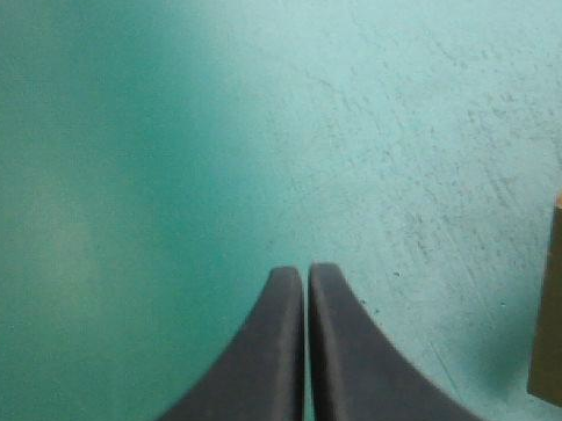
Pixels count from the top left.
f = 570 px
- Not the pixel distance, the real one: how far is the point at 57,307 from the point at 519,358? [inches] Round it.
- That's roughly 12 in.
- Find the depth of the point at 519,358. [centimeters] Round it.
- 36 cm from the camera.
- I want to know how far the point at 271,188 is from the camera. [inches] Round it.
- Roughly 17 in from the viewpoint.
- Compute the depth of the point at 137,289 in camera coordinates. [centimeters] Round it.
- Roughly 42 cm from the viewpoint.
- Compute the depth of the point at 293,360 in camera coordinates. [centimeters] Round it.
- It's about 9 cm away.
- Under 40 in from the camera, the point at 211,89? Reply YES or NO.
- YES
